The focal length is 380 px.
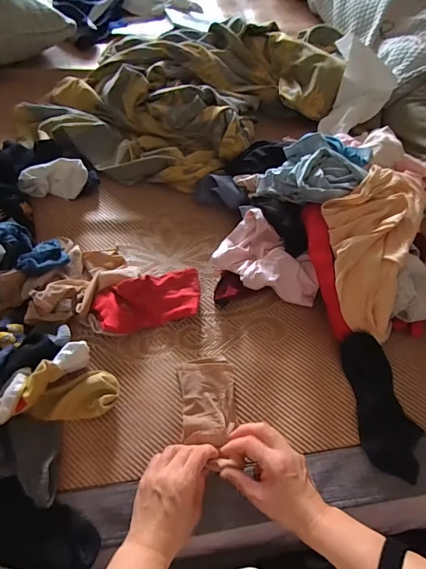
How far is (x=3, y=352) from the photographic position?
1.673ft

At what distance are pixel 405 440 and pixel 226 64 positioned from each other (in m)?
0.815

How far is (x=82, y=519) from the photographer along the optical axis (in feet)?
1.524

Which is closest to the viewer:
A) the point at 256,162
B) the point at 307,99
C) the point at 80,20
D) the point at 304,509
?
the point at 304,509

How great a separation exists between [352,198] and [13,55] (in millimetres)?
836

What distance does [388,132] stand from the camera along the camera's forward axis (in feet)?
2.255

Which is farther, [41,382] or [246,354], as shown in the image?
[246,354]

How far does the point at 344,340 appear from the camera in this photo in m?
0.584

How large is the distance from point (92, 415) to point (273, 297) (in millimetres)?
328

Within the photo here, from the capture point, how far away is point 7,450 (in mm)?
482

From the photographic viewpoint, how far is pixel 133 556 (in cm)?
38.9

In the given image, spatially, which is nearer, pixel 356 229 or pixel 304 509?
pixel 304 509

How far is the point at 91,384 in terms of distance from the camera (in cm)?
52.0

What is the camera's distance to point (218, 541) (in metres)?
0.471

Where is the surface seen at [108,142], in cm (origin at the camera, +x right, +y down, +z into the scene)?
(-21.9, -29.5, 79.2)

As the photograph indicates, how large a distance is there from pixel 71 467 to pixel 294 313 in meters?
0.391

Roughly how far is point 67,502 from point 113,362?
18.2 cm

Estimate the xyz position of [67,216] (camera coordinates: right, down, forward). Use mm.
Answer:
(-271, -127, 708)

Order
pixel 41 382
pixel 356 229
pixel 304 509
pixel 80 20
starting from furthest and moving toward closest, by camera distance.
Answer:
1. pixel 80 20
2. pixel 356 229
3. pixel 41 382
4. pixel 304 509

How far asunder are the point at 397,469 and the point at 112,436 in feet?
1.253

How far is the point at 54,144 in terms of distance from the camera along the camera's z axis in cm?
74.8

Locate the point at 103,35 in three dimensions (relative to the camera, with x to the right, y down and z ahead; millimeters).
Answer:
(-294, -669, 1022)

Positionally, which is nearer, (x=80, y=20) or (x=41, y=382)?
(x=41, y=382)
